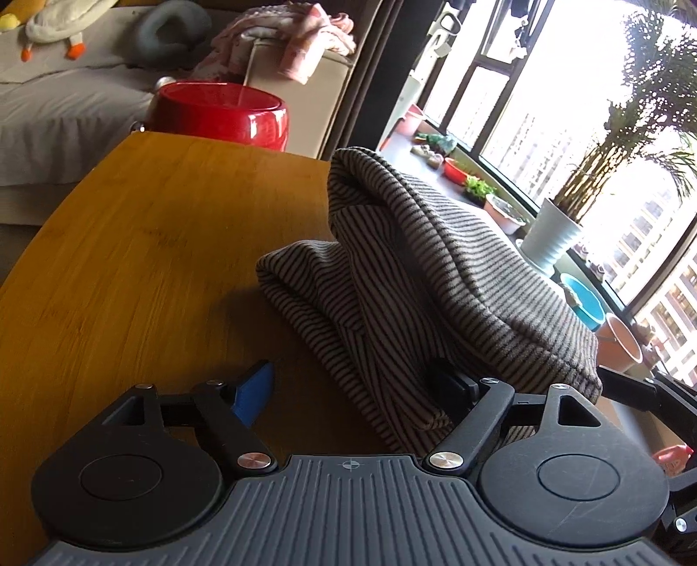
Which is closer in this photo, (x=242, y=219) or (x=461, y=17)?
(x=242, y=219)

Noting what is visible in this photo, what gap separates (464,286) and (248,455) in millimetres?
113

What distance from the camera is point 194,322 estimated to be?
0.566 feet

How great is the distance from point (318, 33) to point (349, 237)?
65.7cm

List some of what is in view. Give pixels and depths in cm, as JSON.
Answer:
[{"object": "striped knit garment", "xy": [436, 279], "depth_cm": 14.2}]

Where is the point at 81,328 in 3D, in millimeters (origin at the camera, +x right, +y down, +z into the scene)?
(-150, 23, 136)

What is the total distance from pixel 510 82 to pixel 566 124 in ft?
2.494

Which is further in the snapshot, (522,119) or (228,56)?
(522,119)

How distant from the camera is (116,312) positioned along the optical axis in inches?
6.06

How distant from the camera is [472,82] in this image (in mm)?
2764

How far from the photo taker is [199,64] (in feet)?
2.155

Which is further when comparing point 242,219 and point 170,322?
point 242,219

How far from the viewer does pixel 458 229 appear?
17.1cm

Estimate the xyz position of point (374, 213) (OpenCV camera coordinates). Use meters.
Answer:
(0.012, -0.037, 0.162)

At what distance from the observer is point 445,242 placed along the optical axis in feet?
0.491

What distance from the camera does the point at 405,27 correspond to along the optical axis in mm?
961

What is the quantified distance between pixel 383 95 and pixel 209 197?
3.914 ft

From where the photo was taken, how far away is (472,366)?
0.447ft
